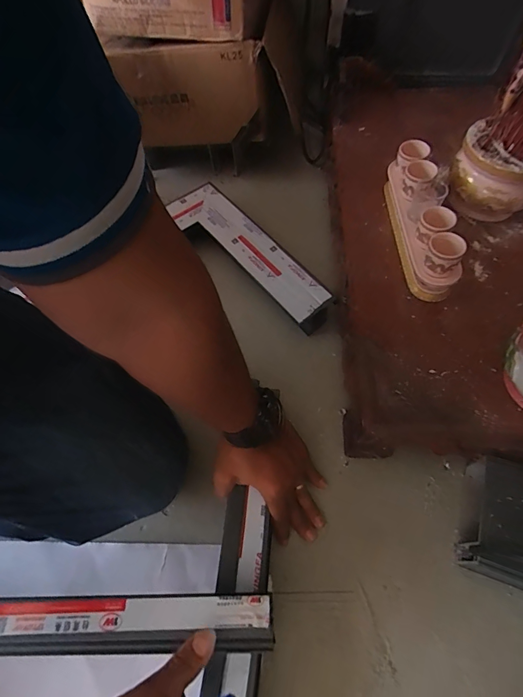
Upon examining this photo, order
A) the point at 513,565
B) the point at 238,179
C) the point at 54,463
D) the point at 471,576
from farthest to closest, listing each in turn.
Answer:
the point at 238,179 → the point at 471,576 → the point at 513,565 → the point at 54,463

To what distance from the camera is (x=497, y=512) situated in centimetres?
42.8

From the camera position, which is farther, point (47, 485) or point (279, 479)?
point (279, 479)

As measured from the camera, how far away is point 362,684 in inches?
16.06

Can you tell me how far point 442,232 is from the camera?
0.472m

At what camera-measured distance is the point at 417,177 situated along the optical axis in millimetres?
526

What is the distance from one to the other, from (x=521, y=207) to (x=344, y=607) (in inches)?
22.21

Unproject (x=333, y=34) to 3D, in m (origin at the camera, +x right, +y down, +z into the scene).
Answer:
(0.136, -0.595, 0.737)

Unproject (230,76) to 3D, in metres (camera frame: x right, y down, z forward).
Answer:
(-0.050, -0.450, 0.644)

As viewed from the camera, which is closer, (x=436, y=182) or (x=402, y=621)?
(x=402, y=621)

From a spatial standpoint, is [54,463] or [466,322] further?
[466,322]

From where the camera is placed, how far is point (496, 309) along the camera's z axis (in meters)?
0.496

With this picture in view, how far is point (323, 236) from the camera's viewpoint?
0.686 m

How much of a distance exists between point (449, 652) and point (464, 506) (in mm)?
156

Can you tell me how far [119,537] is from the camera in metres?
0.486

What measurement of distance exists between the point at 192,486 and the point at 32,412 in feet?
0.820

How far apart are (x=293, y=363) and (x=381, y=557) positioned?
28.2 cm

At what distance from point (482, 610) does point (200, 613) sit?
320 millimetres

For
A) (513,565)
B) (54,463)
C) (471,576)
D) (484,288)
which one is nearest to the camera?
(54,463)

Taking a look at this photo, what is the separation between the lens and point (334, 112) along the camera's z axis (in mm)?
794

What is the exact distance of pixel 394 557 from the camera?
1.536ft

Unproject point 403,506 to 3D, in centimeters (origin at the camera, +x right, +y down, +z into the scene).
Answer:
(18.2, 20.3, 49.9)

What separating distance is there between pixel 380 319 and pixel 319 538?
0.286 metres
